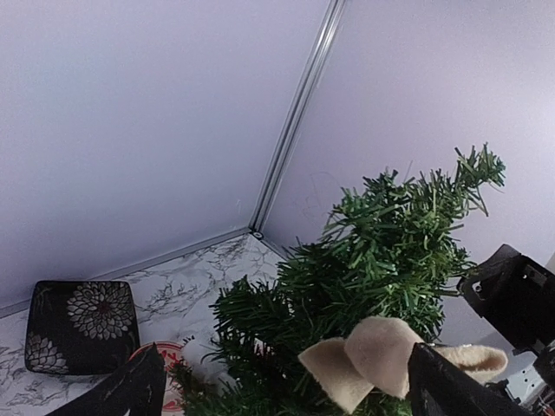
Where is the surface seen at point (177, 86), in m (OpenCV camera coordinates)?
(-0.186, -0.224, 0.459)

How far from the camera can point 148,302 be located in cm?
50.6

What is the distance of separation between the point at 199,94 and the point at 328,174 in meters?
0.395

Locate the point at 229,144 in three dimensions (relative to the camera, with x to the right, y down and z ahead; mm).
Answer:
(-122, -158, 646)

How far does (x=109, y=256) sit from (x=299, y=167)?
0.535m

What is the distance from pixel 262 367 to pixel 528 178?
633 mm

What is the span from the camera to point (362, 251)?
13.9 centimetres

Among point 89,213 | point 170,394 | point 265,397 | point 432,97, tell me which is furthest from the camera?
point 432,97

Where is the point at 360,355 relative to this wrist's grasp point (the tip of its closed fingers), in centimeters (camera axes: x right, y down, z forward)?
(3.5, 1.4, 3.0)

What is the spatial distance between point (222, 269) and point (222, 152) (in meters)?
0.271

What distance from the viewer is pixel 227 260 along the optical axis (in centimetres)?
70.2

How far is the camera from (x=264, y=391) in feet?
0.623

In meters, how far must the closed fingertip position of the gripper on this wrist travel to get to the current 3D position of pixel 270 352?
0.122

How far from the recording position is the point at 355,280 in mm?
147

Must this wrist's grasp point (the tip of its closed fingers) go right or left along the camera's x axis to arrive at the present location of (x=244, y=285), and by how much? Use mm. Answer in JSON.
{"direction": "left", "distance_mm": 30}

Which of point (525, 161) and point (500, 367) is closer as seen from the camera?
point (500, 367)

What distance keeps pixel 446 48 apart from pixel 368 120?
26.5 centimetres

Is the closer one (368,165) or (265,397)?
(265,397)

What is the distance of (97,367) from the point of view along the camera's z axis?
1.110 feet

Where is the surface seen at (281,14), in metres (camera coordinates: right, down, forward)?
(-0.004, -0.432, 0.533)

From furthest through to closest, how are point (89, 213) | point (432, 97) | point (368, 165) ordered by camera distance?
point (368, 165) > point (432, 97) > point (89, 213)

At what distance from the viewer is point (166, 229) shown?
62.4cm

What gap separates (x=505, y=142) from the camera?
0.488 meters

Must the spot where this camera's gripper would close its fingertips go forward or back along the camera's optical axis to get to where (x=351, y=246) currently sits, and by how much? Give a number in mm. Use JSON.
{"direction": "forward", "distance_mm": 55}

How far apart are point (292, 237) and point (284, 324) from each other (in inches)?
26.15

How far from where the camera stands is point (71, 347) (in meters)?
0.346
